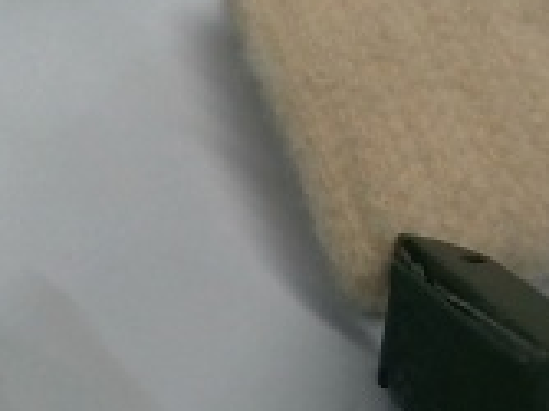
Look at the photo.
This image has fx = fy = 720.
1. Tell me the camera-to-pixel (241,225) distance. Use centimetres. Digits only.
12.4
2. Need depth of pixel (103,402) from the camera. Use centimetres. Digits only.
10.2
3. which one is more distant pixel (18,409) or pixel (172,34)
pixel (172,34)
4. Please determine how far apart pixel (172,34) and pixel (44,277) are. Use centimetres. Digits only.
5.9
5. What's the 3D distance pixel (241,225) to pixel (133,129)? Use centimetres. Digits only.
2.7
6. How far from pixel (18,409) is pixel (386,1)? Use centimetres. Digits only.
9.3
